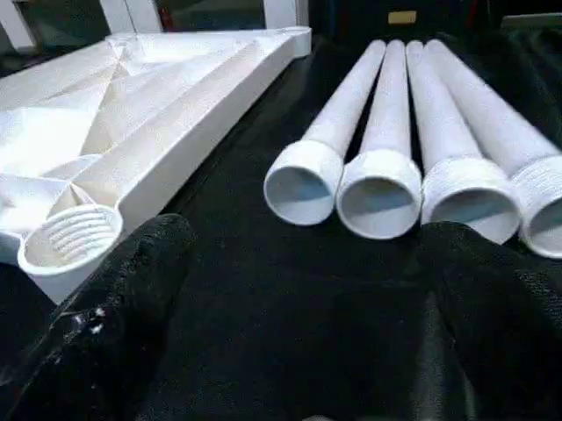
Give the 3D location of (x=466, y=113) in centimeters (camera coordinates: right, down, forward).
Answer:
(15.6, -8.4, 29.1)

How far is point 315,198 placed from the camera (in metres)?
0.25

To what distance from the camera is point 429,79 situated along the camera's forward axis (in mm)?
360

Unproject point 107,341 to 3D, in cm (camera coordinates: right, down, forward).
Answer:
(-3.2, 2.4, 6.3)

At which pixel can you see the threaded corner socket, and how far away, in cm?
(69, 239), 20.2 cm

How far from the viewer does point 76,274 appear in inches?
7.20

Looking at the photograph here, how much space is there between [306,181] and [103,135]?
23.5 cm

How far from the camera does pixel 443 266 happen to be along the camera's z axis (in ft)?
0.27

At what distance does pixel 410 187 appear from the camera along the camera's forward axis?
0.678ft

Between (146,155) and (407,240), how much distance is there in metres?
0.21

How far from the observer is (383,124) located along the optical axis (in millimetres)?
267

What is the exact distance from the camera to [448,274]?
0.08 metres

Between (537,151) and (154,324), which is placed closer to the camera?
(154,324)

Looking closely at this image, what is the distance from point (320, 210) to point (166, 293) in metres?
0.17

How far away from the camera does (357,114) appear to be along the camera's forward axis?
1.017ft

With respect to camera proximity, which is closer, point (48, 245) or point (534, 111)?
point (48, 245)

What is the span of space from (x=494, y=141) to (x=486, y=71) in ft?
0.82
